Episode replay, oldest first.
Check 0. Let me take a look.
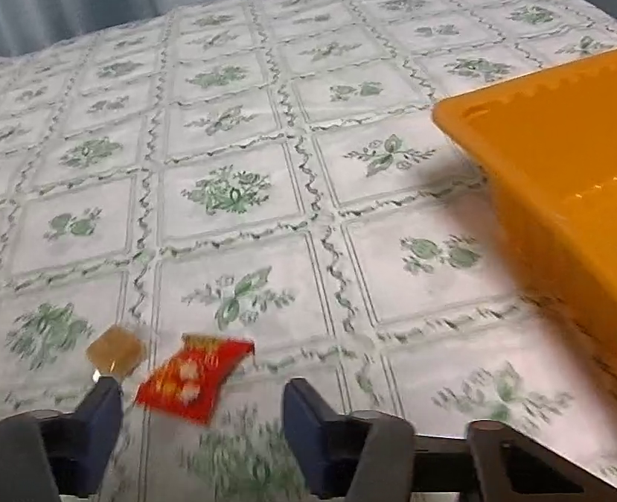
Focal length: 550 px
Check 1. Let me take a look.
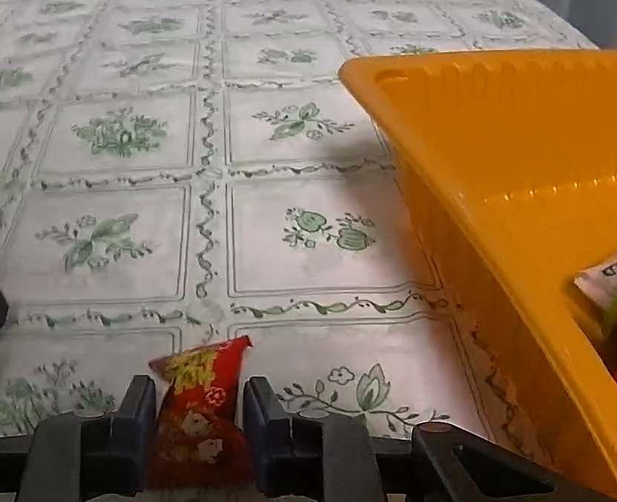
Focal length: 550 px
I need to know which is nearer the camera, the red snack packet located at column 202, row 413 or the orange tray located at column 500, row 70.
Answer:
Comparing how far the red snack packet located at column 202, row 413 and the orange tray located at column 500, row 70 are from the camera, the nearer is the red snack packet.
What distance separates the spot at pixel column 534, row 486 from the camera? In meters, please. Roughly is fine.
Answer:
The picture puts the spot at pixel column 534, row 486 at a depth of 0.07 meters.
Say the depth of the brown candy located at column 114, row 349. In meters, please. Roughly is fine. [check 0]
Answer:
The brown candy located at column 114, row 349 sits 0.24 meters from the camera.
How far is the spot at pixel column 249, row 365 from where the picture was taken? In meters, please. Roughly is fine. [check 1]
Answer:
From where the picture was taken, the spot at pixel column 249, row 365 is about 0.18 meters away.
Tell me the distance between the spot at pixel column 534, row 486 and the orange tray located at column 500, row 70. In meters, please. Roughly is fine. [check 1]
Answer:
The direct distance between the spot at pixel column 534, row 486 and the orange tray located at column 500, row 70 works out to 0.20 meters.
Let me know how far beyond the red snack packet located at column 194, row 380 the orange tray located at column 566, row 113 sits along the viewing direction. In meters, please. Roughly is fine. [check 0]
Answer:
The difference in camera distance, the orange tray located at column 566, row 113 minus the red snack packet located at column 194, row 380, is 0.04 meters.
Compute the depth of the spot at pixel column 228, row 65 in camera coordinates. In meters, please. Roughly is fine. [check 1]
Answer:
Along the camera's viewing axis, the spot at pixel column 228, row 65 is 0.35 meters out.
